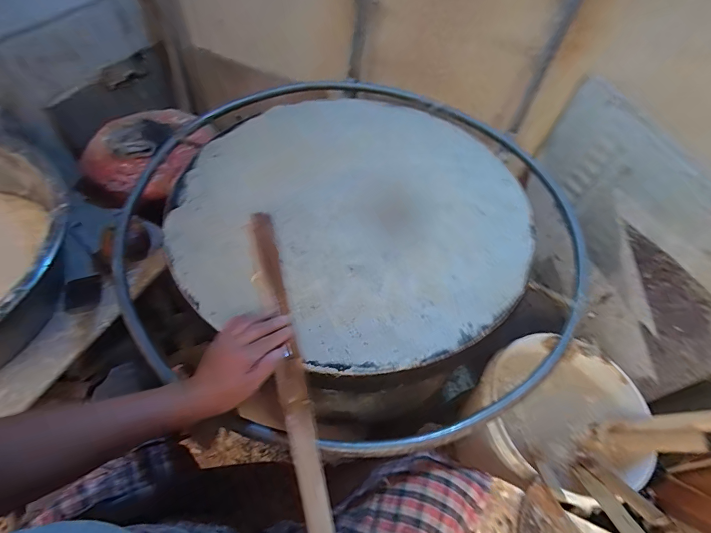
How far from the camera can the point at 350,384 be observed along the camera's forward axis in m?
0.522

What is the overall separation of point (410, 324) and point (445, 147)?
399 millimetres

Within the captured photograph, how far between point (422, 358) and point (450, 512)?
0.185m

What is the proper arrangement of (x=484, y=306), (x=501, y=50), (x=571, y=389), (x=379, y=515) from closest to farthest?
(x=379, y=515)
(x=484, y=306)
(x=571, y=389)
(x=501, y=50)

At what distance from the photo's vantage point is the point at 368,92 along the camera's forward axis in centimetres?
97.3

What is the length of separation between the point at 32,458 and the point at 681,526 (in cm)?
167.0

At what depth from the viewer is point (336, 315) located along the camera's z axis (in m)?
0.557

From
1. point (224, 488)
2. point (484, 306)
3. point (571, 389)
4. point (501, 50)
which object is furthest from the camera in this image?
point (501, 50)

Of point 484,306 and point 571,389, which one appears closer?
point 484,306

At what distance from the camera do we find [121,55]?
1.306 m

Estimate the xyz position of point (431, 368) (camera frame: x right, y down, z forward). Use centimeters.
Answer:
(10.5, 14.1, 52.8)

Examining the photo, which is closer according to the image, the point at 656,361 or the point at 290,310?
the point at 290,310

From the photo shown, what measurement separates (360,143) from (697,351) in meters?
0.731

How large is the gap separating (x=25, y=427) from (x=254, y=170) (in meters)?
0.517

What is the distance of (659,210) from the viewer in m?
0.738

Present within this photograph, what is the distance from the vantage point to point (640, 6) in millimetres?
726

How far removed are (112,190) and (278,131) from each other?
44.4cm

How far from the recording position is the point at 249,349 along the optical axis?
477mm

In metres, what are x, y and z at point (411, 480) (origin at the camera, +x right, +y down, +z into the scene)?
(0.073, 0.279, 0.498)

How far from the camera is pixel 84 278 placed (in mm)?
804

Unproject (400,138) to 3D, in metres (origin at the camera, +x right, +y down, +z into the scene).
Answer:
(0.092, -0.264, 0.788)

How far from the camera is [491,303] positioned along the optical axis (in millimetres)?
578

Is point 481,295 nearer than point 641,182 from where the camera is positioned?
Yes
